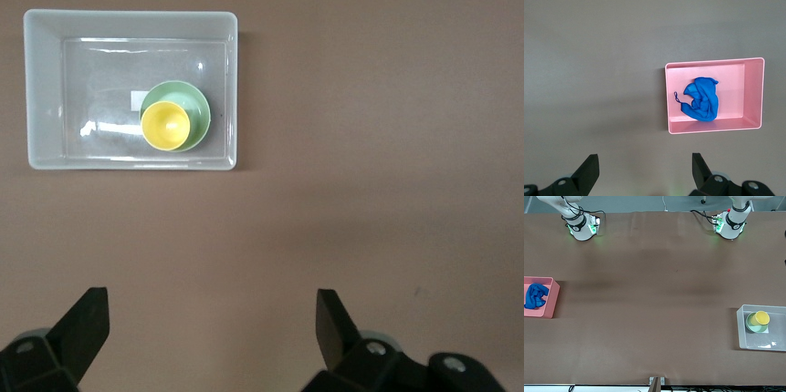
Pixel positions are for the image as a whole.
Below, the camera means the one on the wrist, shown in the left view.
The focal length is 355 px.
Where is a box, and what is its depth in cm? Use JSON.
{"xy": [45, 91], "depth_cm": 57.8}
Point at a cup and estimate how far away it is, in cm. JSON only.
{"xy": [166, 127], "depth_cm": 57.6}
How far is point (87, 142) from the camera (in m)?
0.64
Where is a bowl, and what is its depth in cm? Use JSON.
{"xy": [196, 105], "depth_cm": 61.1}
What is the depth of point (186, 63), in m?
0.63
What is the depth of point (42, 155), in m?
0.57
